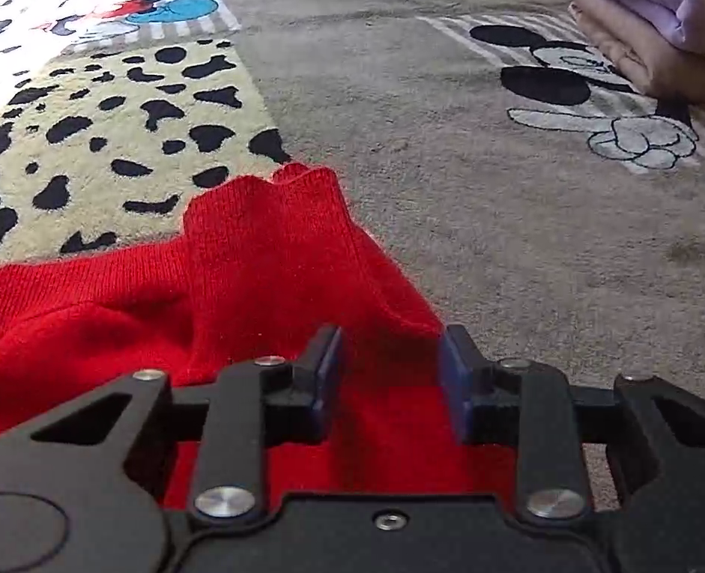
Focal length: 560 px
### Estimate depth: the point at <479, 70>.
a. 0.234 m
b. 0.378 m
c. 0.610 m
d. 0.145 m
b

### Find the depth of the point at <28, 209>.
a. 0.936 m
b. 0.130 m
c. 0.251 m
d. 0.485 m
c

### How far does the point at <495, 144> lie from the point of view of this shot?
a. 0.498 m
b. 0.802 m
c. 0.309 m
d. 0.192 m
c

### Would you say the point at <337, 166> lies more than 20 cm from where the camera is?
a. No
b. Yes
b

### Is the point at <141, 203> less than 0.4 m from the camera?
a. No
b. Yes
b

